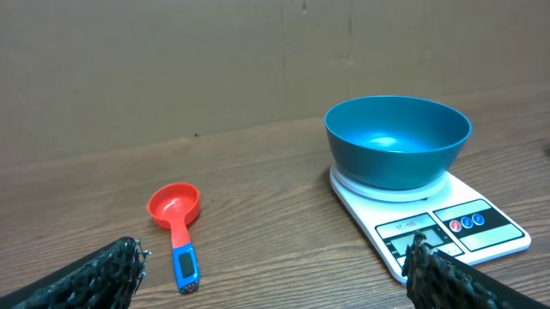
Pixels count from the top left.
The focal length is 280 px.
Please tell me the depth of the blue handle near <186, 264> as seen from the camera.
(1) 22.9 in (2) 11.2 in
(2) 11.2 in
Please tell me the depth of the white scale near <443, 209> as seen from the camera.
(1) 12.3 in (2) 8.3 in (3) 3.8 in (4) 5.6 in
(1) 12.3 in
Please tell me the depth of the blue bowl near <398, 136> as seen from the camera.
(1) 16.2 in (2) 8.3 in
(1) 16.2 in
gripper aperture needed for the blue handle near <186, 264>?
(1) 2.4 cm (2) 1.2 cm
(1) 2.4 cm
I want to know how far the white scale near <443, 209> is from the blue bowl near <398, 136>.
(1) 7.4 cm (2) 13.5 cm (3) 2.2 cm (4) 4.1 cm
(2) 13.5 cm
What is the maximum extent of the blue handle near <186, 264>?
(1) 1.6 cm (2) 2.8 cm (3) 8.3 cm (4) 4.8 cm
(4) 4.8 cm
